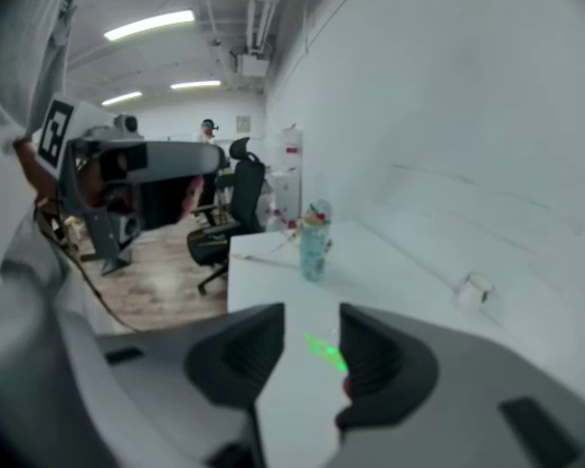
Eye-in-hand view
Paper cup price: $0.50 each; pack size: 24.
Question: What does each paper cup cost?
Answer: Each paper cup costs $0.50.

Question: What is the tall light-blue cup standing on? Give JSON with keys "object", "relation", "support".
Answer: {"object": "light-blue cup", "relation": "on", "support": "white table"}

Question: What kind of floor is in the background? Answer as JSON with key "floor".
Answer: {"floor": "light wood-look planks"}

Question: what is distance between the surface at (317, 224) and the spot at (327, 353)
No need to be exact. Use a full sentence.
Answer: Measured point to point, the surface at (317, 224) and the spot at (327, 353) are 274 millimetres apart.

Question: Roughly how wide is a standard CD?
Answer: About 12 cm

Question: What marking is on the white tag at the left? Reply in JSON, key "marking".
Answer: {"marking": "black and white square marker pattern"}

